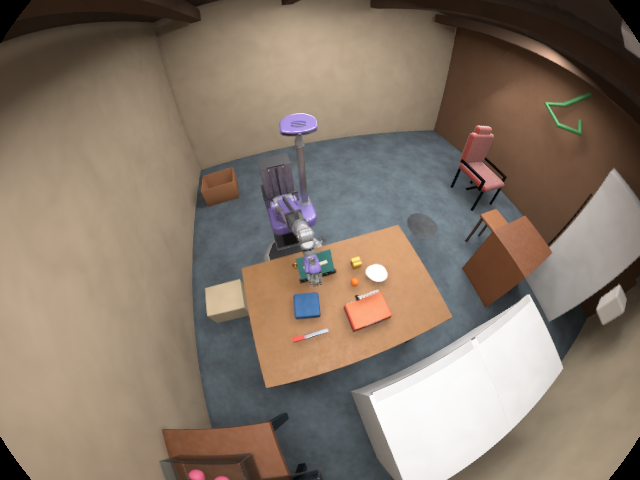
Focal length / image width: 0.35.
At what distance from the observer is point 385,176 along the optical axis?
3231mm

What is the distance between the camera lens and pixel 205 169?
352.3 cm

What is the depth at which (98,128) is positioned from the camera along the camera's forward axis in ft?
2.905

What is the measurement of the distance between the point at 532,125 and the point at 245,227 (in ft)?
14.800

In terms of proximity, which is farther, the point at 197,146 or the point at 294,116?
the point at 197,146

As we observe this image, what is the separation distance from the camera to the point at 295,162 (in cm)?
347.9

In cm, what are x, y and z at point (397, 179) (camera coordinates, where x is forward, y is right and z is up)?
(319.1, 116.7, 91.1)

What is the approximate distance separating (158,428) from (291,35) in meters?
4.348

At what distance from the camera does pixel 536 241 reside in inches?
63.28

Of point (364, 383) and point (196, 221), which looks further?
point (196, 221)

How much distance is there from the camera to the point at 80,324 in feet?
1.950

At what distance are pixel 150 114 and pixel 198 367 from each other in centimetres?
265.4

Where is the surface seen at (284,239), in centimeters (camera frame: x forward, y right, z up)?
(208.5, -33.0, 0.5)

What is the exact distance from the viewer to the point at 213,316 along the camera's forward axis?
182.9 cm

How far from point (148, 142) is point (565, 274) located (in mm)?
4750

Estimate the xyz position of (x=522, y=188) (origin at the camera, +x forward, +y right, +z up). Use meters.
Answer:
(2.642, 3.386, 0.861)

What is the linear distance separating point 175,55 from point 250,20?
112.4cm

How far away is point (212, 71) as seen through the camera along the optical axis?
2.324 metres

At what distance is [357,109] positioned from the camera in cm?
356.2

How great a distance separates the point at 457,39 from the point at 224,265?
550.2cm

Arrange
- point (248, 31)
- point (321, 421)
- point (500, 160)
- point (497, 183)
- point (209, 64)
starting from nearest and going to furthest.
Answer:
point (321, 421) < point (248, 31) < point (209, 64) < point (497, 183) < point (500, 160)

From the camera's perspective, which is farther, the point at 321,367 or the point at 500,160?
the point at 500,160

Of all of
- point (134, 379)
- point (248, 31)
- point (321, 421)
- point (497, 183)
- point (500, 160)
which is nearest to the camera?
point (134, 379)
